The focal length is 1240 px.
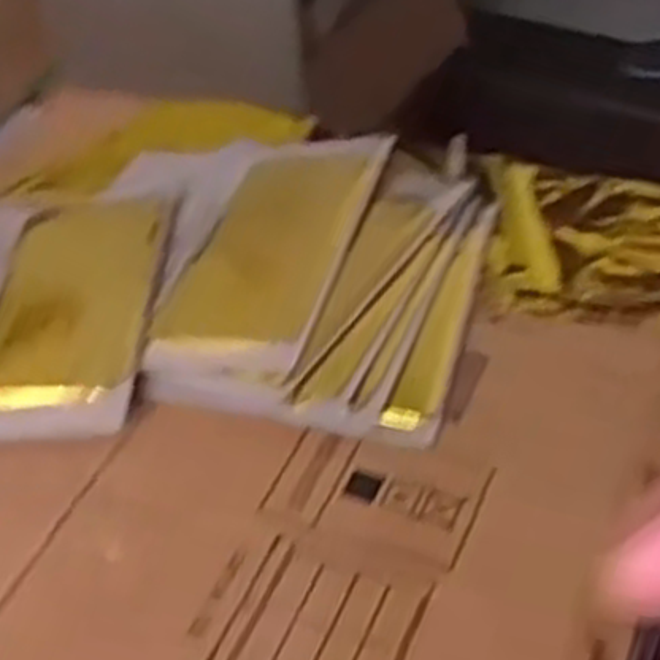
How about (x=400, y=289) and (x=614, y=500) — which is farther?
(x=400, y=289)

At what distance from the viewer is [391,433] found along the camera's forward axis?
592 millimetres

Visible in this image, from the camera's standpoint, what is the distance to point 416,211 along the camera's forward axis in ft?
2.280

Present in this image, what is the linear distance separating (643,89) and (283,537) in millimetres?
2396

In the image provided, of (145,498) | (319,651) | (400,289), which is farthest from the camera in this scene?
(400,289)

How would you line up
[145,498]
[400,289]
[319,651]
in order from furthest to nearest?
[400,289] > [145,498] > [319,651]

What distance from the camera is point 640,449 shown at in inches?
23.31

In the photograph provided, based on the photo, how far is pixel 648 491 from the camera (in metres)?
0.567

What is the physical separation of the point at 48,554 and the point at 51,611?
0.029m

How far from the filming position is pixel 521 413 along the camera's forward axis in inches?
24.08

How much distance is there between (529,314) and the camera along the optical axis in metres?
0.670

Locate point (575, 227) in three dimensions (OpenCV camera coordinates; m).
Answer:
(0.144, -0.059, 0.735)

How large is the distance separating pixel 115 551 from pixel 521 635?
17.6cm

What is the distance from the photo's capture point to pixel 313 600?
1.696 ft

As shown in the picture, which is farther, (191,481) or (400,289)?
(400,289)

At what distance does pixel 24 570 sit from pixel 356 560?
14.0 cm

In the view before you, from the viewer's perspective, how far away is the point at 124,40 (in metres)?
1.732

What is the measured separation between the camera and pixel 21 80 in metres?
0.826

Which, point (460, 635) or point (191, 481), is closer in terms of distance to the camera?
point (460, 635)

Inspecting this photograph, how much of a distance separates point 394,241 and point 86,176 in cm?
20.6

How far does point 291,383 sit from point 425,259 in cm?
12.1

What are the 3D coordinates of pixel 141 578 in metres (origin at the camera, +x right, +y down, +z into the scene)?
(-0.079, 0.105, 0.522)

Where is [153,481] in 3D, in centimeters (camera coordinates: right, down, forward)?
(-7.9, 6.8, 56.0)
